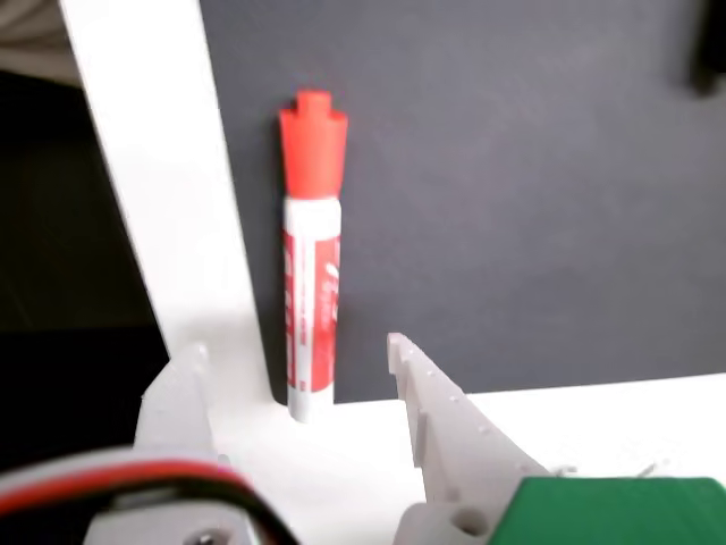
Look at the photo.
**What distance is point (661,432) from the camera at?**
201 millimeters.

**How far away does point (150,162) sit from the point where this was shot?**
88 millimeters.

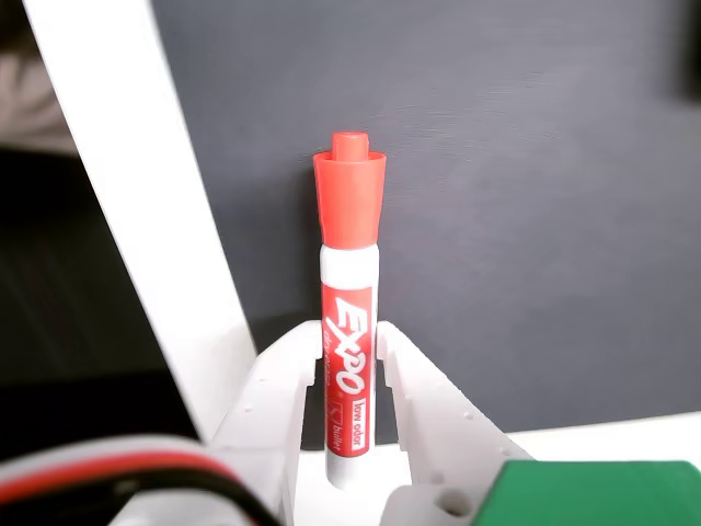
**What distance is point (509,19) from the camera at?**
72 millimeters.

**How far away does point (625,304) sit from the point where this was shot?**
103 millimeters.

